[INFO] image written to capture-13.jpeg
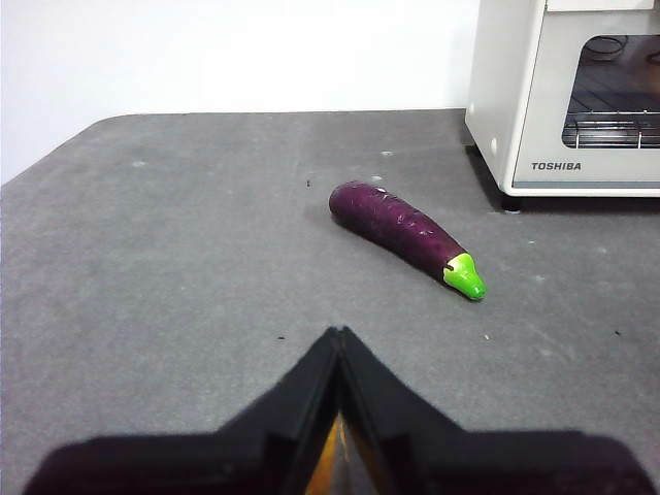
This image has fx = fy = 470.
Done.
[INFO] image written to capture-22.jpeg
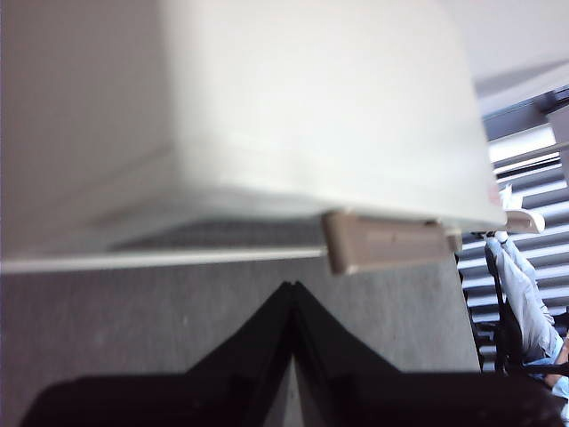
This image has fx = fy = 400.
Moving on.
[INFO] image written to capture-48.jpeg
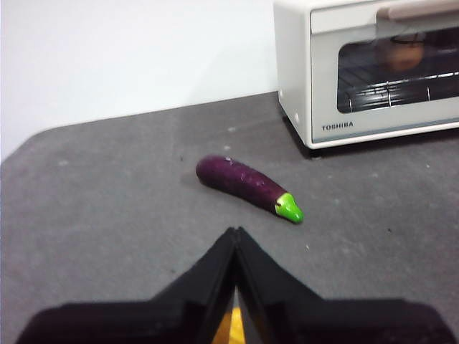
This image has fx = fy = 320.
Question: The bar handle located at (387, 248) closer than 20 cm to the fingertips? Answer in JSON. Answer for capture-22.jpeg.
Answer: {"result": true}

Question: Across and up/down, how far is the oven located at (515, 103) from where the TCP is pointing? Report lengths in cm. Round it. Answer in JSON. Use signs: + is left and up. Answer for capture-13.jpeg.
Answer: {"left_cm": -14, "up_cm": 5}

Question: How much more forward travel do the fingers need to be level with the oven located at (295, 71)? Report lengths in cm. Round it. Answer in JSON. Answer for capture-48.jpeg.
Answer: {"result_cm": 36}

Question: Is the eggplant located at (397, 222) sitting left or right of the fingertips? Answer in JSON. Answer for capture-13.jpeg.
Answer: {"result": "right"}

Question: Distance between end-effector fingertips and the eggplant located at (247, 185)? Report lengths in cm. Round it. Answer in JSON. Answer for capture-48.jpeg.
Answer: {"result_cm": 26}

